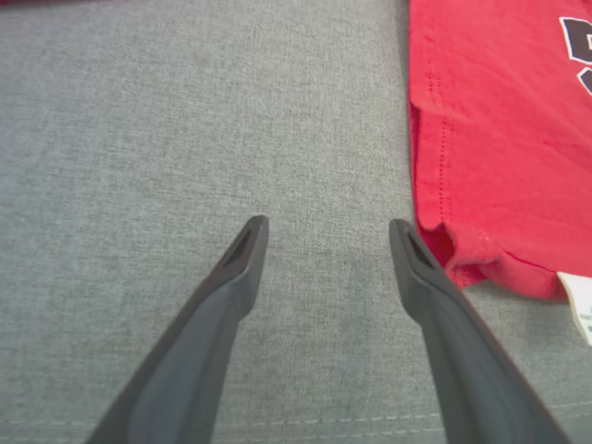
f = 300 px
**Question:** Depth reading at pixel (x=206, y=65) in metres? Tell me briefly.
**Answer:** Pixel (x=206, y=65) sits 0.133 m from the camera.

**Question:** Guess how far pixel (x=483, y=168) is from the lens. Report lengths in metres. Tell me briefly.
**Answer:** From the lens, pixel (x=483, y=168) is about 0.140 m away.

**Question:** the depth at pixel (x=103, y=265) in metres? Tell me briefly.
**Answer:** Seen from the camera, pixel (x=103, y=265) lies at a depth of 0.103 m.

